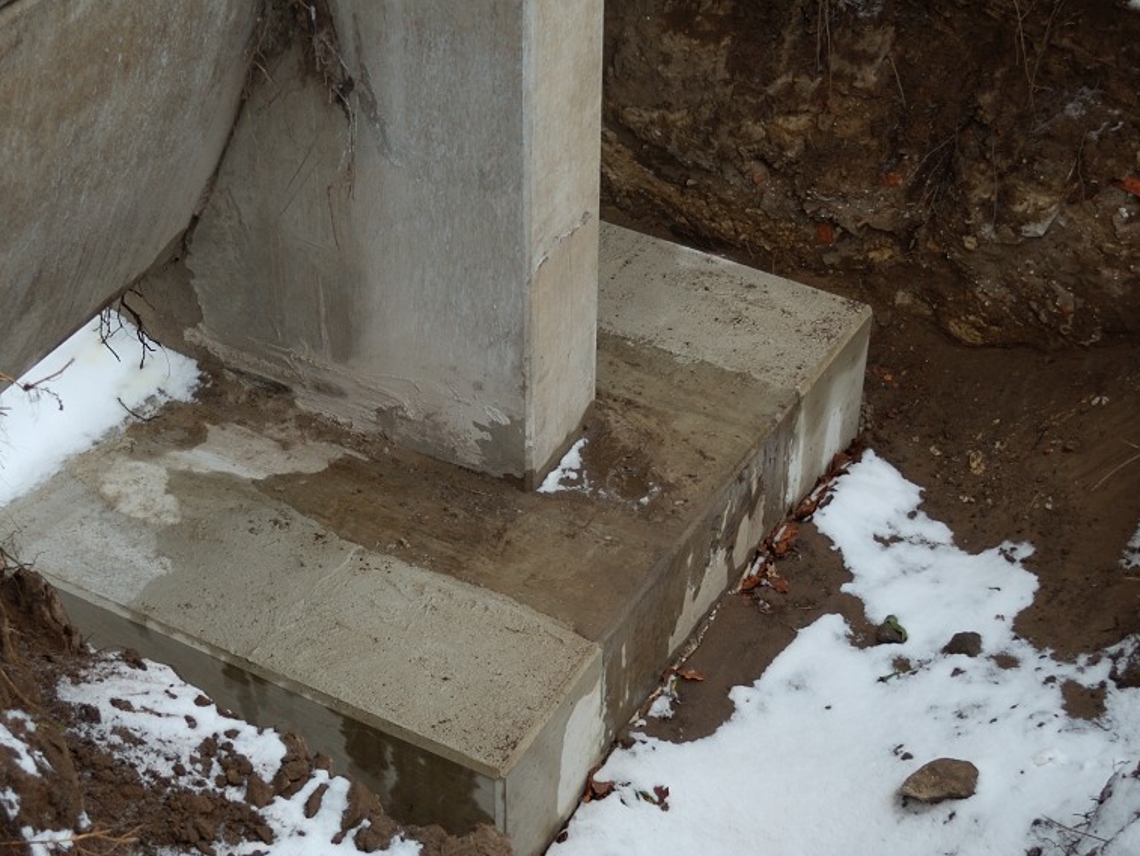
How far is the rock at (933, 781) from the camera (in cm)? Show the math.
Edges: (898, 789), (978, 777)
True size ≈ 14.7 cm
Apparent size = √((978 - 898)² + (789 - 777)²) = 81 px
Focal length ≈ 2180 px
Depth = focal length × true size / apparent size = 2180 × 14.7 / 81 = 395.6 cm
